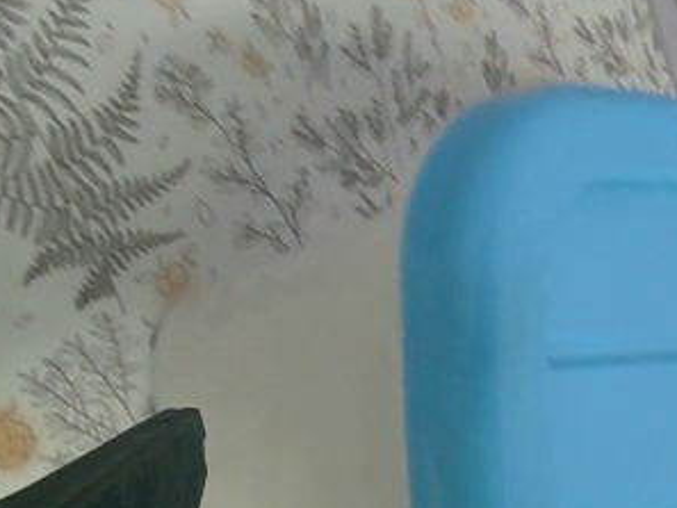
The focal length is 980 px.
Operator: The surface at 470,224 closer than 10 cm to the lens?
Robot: No
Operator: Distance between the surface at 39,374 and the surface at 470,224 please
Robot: 19.2 cm
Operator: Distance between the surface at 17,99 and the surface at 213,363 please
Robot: 11.2 cm
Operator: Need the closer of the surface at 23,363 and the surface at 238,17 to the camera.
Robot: The surface at 23,363
